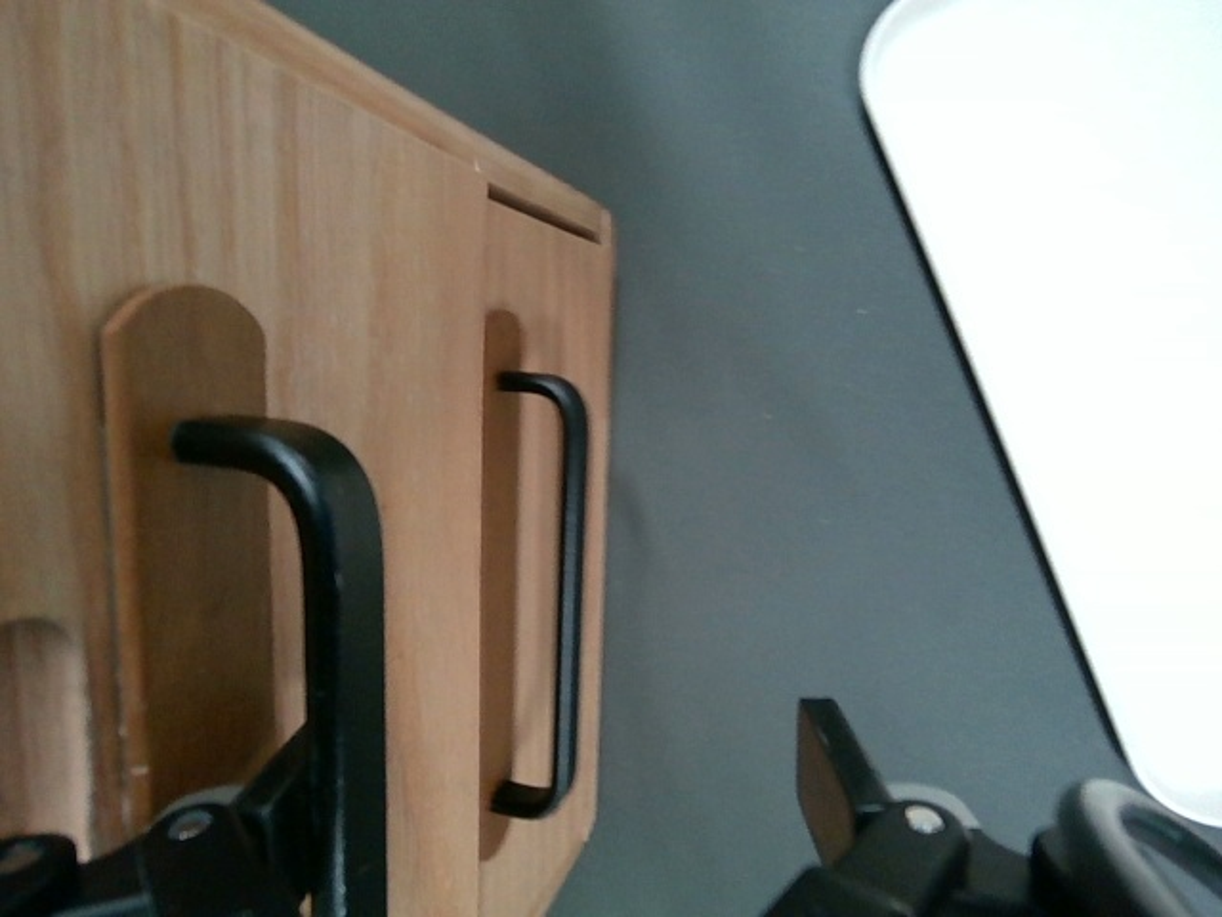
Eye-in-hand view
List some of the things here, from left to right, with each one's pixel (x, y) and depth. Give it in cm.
wooden cabinet: [388, 258]; 19.1 cm
white tray: [1056, 165]; 31.0 cm

